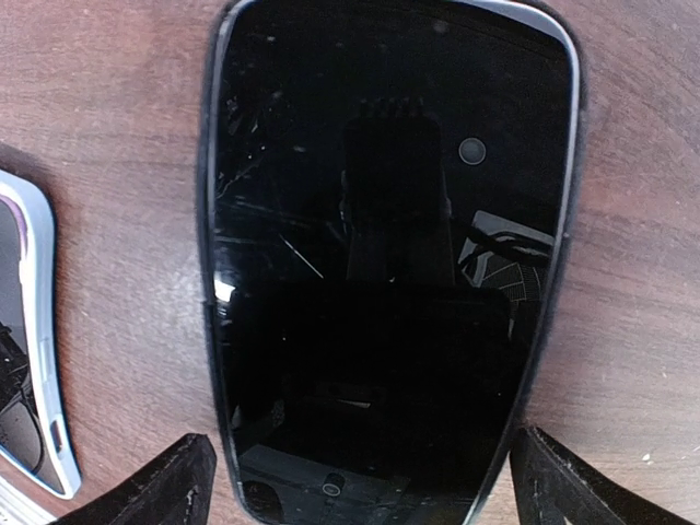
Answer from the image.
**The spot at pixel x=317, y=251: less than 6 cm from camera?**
no

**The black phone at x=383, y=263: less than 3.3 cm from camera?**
no

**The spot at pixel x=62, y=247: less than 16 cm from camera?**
yes

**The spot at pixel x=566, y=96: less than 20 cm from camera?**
yes

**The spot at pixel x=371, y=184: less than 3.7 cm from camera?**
no

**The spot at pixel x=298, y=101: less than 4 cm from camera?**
no

